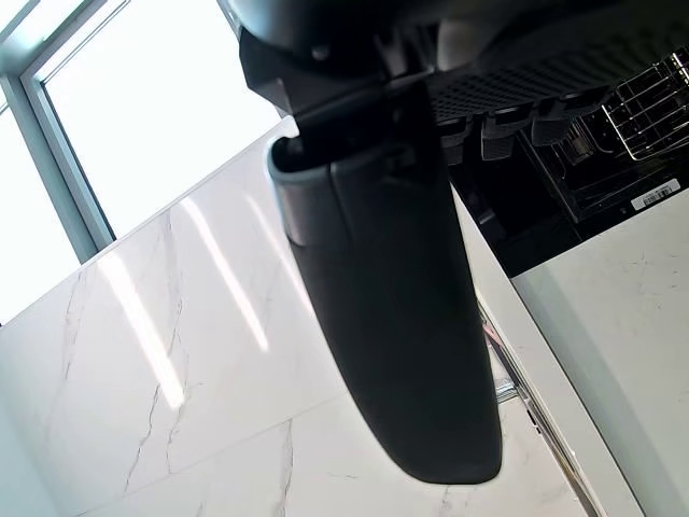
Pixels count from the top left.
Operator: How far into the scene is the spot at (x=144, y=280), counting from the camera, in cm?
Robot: 67.7 cm
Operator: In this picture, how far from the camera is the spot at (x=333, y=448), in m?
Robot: 0.565 m
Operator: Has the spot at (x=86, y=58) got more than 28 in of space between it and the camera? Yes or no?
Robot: yes
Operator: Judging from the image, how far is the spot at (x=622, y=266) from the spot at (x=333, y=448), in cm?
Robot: 55.1 cm
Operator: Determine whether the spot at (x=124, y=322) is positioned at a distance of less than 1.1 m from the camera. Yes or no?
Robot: yes
